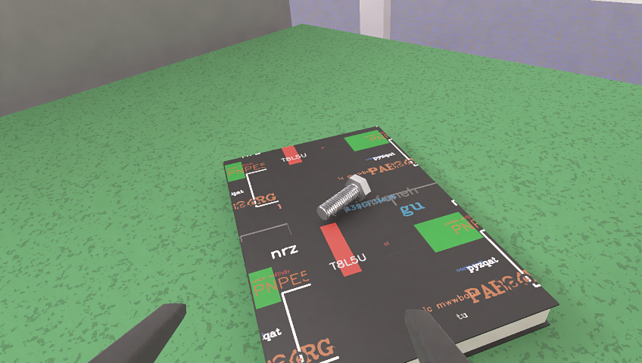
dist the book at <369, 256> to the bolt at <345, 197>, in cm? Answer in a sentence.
A string stretched from the book at <369, 256> to the bolt at <345, 197> would measure 4.4 centimetres.
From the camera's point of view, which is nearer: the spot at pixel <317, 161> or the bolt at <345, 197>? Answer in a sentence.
Comparing how far the spot at pixel <317, 161> and the bolt at <345, 197> are from the camera, the nearer is the bolt at <345, 197>.
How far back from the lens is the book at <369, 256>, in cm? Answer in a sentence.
The distance from the camera to the book at <369, 256> is 21.4 centimetres.
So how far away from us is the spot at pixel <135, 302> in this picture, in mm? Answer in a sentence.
The distance between the lens and the spot at pixel <135, 302> is 223 millimetres.
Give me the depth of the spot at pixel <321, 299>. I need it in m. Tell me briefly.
The depth of the spot at pixel <321, 299> is 0.194 metres.
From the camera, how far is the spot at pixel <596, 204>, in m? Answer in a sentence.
The distance from the camera to the spot at pixel <596, 204> is 0.259 metres.
